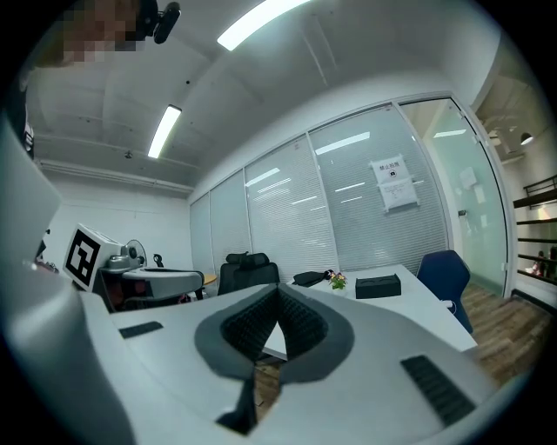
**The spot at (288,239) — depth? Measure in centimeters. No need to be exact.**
145

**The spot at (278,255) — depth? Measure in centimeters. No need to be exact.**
151

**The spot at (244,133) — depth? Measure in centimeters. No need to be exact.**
204

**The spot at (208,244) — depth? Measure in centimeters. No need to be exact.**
242

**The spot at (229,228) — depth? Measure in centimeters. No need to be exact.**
205

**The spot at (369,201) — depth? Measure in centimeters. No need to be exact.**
103

